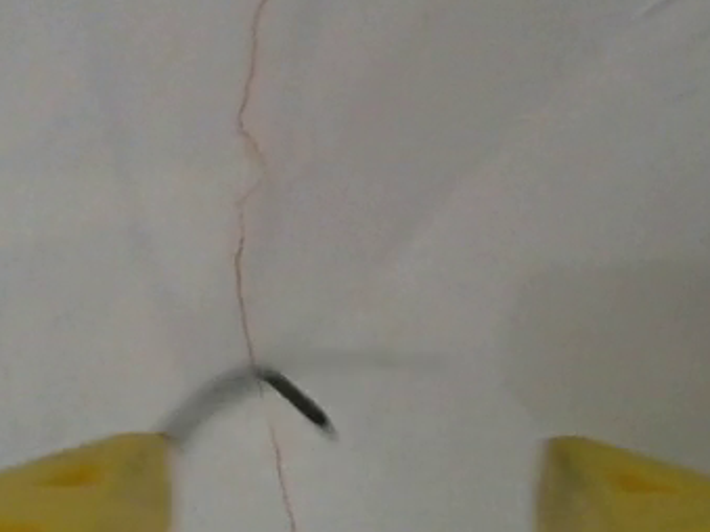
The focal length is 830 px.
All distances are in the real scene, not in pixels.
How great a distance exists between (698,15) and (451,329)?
0.057m

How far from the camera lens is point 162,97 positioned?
158 mm

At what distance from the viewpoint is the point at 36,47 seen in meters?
0.178

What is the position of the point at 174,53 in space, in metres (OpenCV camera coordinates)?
(-0.035, -0.041, 0.155)

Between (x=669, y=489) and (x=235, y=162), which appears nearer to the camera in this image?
(x=669, y=489)

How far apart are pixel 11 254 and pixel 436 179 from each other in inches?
4.42

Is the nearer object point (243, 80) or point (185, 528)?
point (243, 80)

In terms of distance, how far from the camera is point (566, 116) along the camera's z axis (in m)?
0.115

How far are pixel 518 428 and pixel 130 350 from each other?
8.4cm

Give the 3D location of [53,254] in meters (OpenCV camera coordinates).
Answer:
(-0.067, -0.003, 0.181)

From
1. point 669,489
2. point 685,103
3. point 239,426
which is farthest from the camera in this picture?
point 239,426

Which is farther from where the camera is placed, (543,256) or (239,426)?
(239,426)

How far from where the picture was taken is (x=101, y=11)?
16.5cm

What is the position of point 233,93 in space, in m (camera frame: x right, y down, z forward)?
(-0.022, -0.032, 0.148)

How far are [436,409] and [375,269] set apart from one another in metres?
0.024

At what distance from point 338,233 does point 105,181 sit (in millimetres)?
59

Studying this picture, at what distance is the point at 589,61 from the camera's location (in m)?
0.112

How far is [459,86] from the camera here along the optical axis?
124 mm

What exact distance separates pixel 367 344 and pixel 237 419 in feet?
0.110

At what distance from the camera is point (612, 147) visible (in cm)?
11.2

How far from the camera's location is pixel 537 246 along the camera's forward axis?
0.394 feet

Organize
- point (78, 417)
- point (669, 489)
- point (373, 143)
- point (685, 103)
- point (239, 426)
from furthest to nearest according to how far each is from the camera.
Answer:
point (78, 417)
point (239, 426)
point (373, 143)
point (685, 103)
point (669, 489)

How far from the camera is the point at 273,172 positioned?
14.5 centimetres
